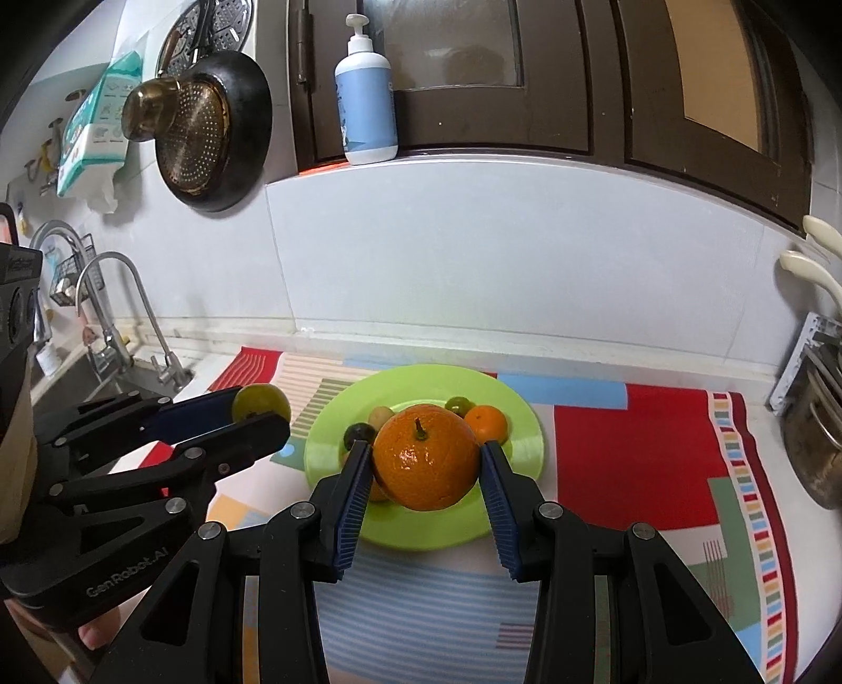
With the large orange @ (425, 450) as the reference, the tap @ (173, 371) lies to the left in the picture.
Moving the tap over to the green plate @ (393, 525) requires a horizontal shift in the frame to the right.
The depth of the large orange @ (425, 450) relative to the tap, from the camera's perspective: closer.
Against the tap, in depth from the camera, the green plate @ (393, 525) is closer.
